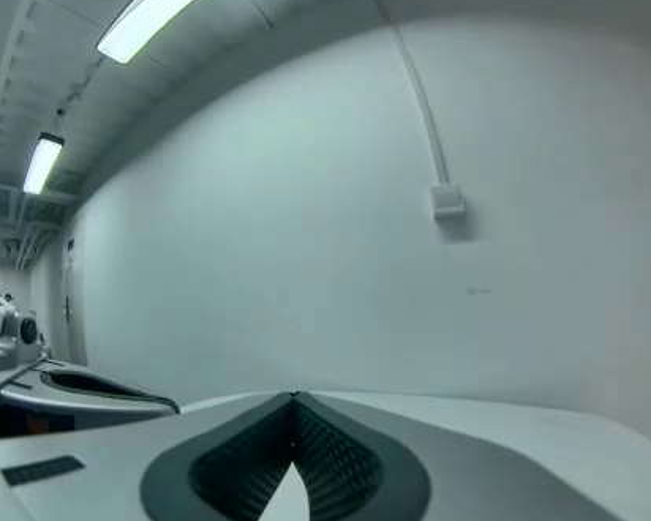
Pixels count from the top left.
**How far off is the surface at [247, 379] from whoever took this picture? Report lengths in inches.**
34.6 in, roughly.

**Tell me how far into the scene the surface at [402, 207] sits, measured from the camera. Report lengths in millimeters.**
It's roughly 728 mm from the lens.

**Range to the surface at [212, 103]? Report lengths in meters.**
It's 1.122 m away.

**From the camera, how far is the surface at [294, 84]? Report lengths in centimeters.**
92.3 cm, roughly.

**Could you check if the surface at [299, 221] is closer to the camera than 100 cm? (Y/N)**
Y

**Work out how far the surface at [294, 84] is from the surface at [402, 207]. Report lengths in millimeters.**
Best guess: 737 mm.

